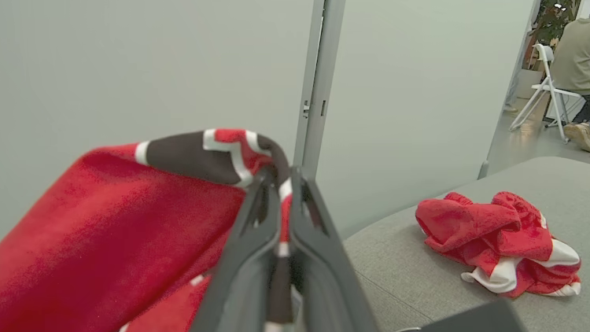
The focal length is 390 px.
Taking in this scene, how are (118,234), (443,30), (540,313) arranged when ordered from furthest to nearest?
(443,30), (540,313), (118,234)

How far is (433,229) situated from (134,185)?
52.5 centimetres

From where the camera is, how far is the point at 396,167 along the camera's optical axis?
1115mm

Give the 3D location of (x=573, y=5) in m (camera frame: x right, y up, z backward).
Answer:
(2.727, 1.580, -3.789)

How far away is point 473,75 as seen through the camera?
123.2 centimetres

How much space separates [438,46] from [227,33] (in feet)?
2.15

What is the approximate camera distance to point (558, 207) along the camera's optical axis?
0.80 m

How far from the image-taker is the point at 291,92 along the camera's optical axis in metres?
0.75

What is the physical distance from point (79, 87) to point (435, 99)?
94.2 cm

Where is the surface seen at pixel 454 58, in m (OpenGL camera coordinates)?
(0.456, 0.309, -1.115)

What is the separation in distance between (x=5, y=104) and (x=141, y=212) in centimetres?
46.5

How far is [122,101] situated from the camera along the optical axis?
534 mm

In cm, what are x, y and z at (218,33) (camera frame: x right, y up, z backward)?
(-12.2, 21.2, -60.1)

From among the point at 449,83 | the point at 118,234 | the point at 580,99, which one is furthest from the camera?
the point at 580,99

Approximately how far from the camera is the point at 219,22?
1.949ft

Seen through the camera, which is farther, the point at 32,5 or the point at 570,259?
the point at 570,259

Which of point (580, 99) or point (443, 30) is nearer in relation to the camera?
point (443, 30)

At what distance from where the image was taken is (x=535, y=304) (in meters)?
0.48

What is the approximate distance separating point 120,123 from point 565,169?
3.656ft

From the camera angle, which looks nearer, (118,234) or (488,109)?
(118,234)

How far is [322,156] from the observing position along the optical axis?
0.88m

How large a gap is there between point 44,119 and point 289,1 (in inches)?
17.38

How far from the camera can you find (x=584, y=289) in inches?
20.45
